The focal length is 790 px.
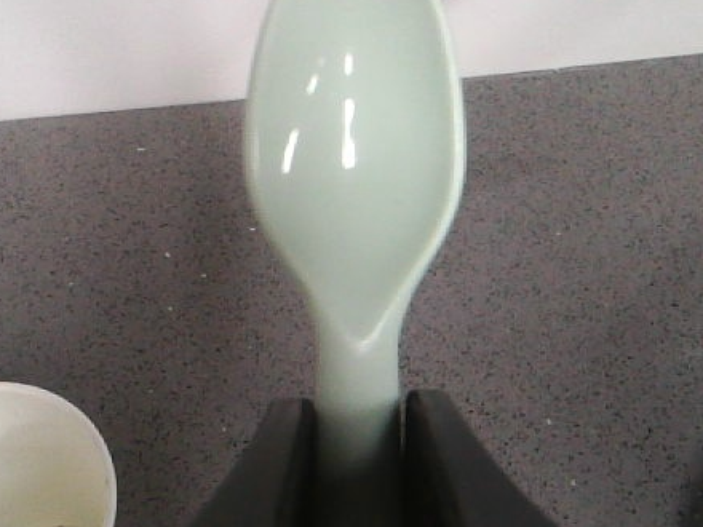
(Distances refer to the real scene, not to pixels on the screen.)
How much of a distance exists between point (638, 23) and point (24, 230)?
1.369 feet

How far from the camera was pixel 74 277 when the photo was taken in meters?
0.423

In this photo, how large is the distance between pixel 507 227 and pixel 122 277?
22.6 cm

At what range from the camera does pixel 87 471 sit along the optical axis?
0.969 feet

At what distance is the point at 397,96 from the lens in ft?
0.391

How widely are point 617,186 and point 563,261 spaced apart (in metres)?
0.076

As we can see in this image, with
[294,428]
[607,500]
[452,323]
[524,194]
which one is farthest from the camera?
[524,194]

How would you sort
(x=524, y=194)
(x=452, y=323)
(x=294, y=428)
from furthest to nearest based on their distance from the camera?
(x=524, y=194) → (x=452, y=323) → (x=294, y=428)

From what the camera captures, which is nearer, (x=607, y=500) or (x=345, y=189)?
(x=345, y=189)

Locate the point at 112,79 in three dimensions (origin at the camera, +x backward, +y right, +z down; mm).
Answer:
(-497, -150, -116)

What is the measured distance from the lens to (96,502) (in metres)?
0.312

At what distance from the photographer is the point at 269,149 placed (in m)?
0.117

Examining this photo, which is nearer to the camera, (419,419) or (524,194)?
(419,419)

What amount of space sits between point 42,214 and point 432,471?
1.299 feet

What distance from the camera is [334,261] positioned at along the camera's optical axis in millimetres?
116

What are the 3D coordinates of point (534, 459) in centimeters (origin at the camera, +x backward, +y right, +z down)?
(-39.9, 9.2, 9.8)

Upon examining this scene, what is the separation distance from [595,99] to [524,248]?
145 millimetres

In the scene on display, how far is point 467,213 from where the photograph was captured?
479mm

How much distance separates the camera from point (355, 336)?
0.370 feet

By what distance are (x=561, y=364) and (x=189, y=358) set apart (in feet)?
0.653

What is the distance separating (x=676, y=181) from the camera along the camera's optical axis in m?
0.515

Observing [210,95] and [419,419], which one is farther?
[210,95]

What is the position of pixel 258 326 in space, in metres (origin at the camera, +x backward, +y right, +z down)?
(-0.420, -0.050, 0.034)
